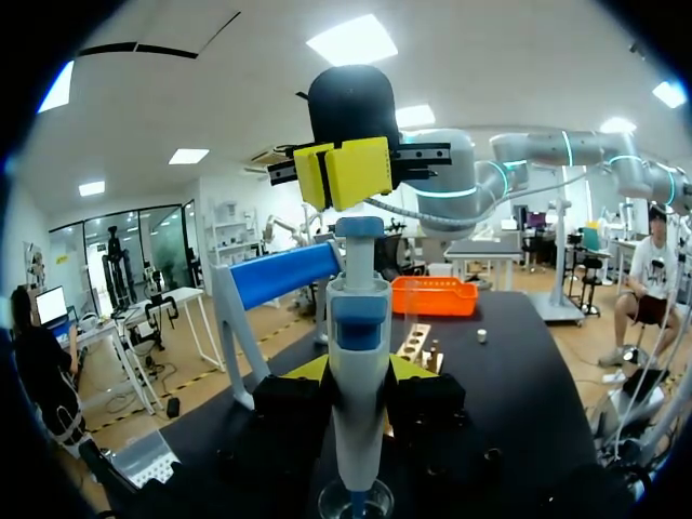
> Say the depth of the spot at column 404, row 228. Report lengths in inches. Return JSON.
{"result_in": 204.9}
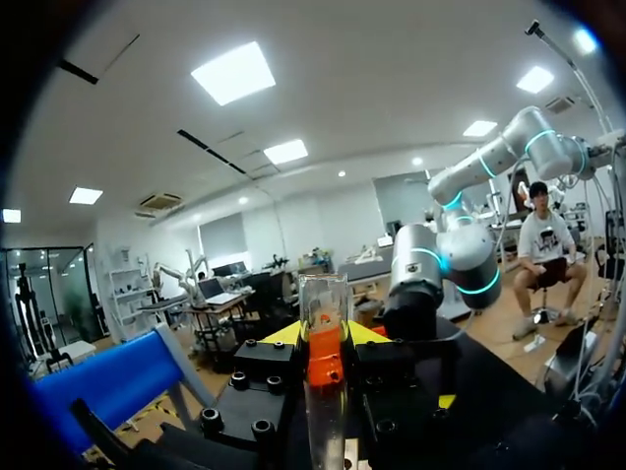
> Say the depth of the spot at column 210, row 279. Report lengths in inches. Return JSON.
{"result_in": 85.6}
